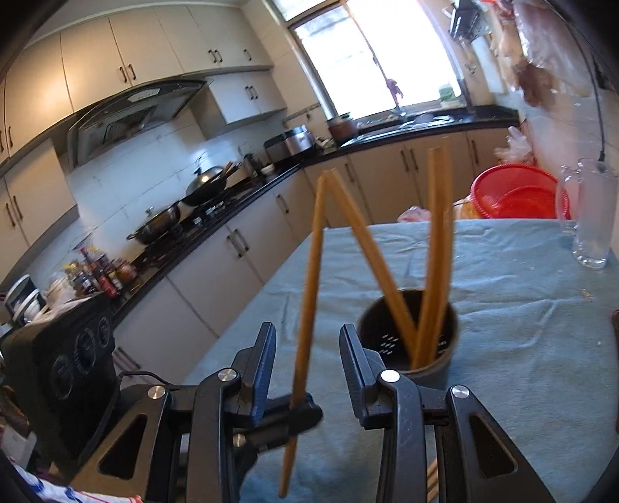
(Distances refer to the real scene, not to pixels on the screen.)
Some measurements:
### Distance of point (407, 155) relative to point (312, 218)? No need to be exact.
Point (407, 155) lies at a distance from point (312, 218) of about 30 inches.

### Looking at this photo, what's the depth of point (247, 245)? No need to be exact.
The distance between the camera and point (247, 245) comes out to 47 inches.

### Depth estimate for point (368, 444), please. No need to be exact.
The scene depth at point (368, 444) is 7 inches.

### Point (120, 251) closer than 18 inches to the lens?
no

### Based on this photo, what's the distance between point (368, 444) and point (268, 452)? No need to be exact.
A straight line from point (368, 444) to point (268, 452) would be 4 inches long.

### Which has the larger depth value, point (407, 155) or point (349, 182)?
In terms of distance to the camera, between point (407, 155) and point (349, 182) the larger belongs to point (349, 182).

